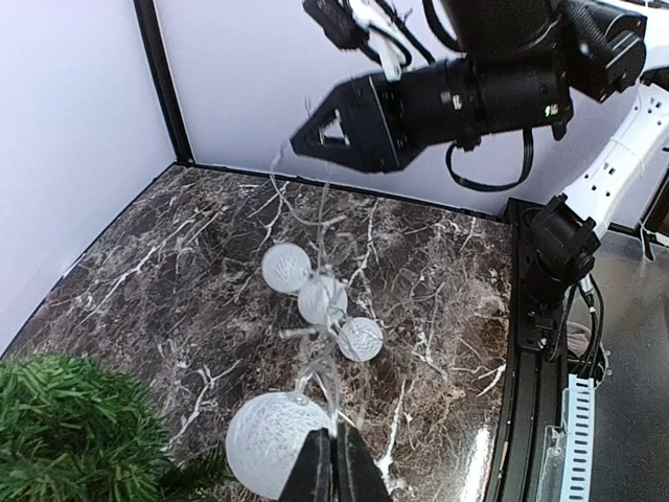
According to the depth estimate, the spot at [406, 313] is 44.8 cm from the camera.
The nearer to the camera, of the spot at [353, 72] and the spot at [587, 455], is the spot at [587, 455].
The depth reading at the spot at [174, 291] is 49.3 cm.
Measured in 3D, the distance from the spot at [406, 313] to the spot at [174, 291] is 32.9 cm.
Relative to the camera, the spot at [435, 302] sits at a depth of 45.4 cm.
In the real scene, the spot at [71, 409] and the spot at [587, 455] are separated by 47.2 cm, point to point.
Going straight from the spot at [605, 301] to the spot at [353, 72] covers 54.2 cm.
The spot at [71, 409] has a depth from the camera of 13.6 cm.
